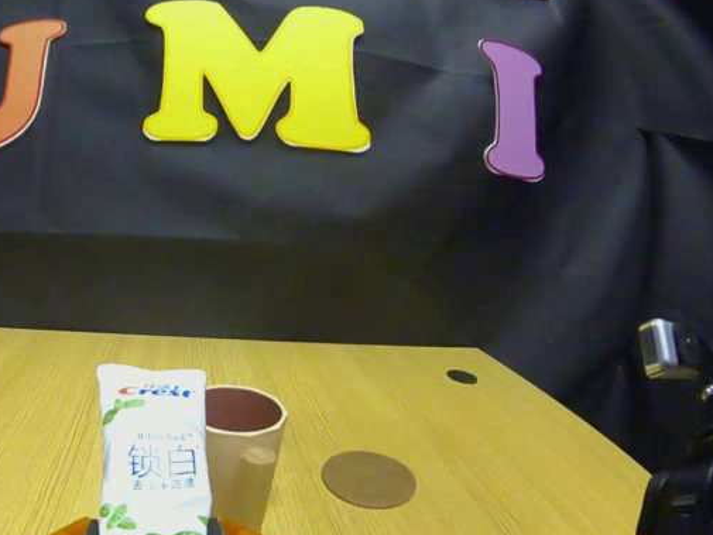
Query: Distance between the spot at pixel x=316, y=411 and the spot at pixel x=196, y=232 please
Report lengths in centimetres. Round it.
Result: 34
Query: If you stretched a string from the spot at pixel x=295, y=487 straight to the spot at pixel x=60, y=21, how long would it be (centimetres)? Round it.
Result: 79
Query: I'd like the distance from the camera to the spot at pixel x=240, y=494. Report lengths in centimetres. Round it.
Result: 23
